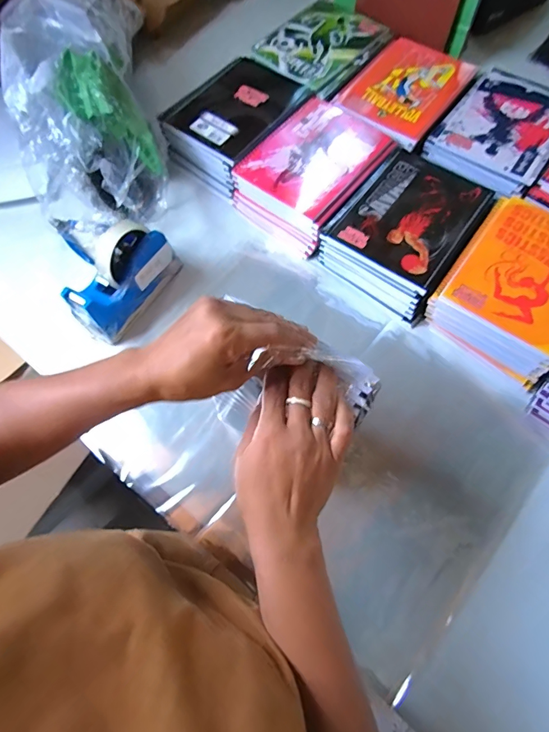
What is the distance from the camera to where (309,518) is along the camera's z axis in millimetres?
304

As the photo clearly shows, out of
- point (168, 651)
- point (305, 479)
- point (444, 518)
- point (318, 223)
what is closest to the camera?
point (168, 651)

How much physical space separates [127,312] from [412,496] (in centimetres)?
44.4

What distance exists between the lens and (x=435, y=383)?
541 mm

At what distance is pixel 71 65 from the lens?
54.6 centimetres

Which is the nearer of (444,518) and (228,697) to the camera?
(228,697)

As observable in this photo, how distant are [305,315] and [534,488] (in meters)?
0.354

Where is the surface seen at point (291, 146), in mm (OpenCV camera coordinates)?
(25, -326, 613)

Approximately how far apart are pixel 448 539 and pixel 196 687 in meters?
0.345

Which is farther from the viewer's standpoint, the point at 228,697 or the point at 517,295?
the point at 517,295

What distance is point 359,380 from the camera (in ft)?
1.098

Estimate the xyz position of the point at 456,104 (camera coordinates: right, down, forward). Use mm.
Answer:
(279, -402, 635)

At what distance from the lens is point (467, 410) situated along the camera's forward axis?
521 millimetres

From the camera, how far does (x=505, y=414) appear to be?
0.513m

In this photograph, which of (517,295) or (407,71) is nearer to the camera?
(517,295)

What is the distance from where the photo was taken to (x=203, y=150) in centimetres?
62.3

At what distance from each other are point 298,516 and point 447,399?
31.8 cm

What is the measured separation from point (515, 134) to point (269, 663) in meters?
0.724

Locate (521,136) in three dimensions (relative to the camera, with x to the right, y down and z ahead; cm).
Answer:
(36.0, -33.6, 60.4)

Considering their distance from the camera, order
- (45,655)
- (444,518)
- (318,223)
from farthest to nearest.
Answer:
(318,223) > (444,518) > (45,655)

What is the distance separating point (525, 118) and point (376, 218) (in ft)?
0.974

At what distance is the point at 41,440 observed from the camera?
0.987ft

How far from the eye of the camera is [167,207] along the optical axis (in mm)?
668
